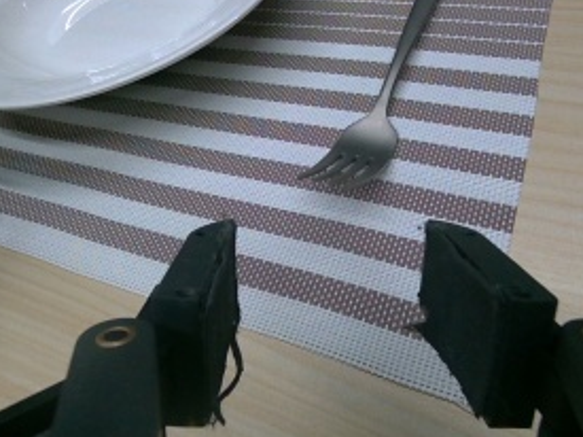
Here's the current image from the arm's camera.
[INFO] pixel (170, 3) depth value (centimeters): 27.0
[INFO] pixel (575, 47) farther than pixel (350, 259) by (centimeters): 3.9
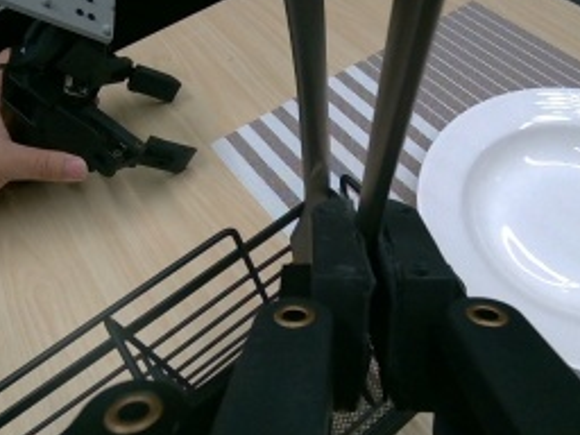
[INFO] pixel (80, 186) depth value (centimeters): 39.8
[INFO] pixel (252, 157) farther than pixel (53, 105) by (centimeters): 7.0
